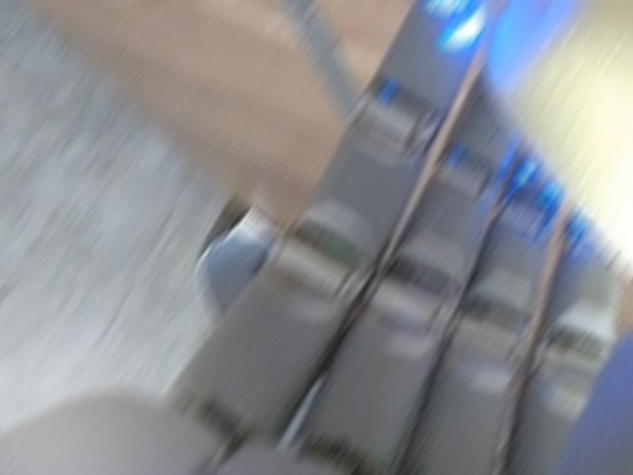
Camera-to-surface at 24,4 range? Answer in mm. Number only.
447
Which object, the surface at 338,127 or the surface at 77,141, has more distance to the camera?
surface at 77,141
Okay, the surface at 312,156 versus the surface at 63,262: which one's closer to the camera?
surface at 312,156
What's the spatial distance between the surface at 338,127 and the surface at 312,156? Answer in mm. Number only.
69
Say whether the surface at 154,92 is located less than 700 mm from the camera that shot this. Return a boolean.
True
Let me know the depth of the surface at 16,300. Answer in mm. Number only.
530
